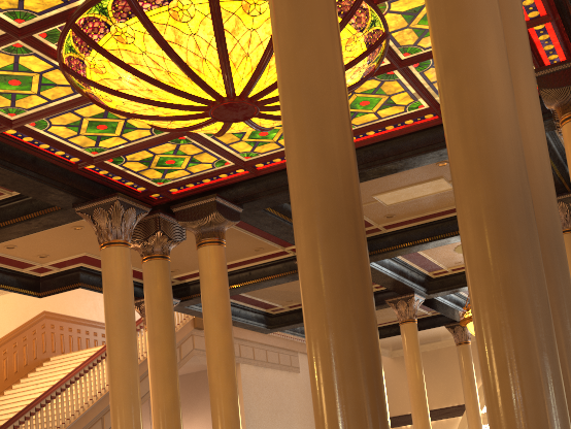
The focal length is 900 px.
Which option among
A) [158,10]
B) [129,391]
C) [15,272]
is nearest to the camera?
[158,10]

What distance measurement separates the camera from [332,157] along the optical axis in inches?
172

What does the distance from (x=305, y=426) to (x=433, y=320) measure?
5268 mm

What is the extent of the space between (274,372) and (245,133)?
14.3m

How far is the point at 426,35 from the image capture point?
864 cm

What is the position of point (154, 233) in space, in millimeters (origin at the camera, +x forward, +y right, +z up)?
(11609, -1637, -259)

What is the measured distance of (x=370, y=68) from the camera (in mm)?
8791

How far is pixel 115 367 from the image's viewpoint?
10506mm

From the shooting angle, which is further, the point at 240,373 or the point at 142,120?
the point at 240,373

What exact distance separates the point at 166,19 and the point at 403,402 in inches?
822

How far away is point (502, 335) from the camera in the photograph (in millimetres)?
3733

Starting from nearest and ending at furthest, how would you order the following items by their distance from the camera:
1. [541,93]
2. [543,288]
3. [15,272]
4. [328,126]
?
1. [543,288]
2. [328,126]
3. [541,93]
4. [15,272]

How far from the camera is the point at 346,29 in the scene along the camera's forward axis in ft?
25.9

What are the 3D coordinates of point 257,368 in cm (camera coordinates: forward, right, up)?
(2290, -66, -396)

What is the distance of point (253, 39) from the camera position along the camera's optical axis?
7.61 m

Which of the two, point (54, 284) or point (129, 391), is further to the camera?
point (54, 284)

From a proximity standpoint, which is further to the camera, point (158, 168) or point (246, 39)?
point (158, 168)

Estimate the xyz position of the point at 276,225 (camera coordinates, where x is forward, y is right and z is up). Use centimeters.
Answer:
(1272, -11, -16)

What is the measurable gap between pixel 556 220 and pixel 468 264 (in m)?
0.99

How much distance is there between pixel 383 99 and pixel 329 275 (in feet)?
19.5

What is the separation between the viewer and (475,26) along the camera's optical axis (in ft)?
13.7

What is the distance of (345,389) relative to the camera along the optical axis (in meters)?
4.01

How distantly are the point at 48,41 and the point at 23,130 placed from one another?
5.78ft
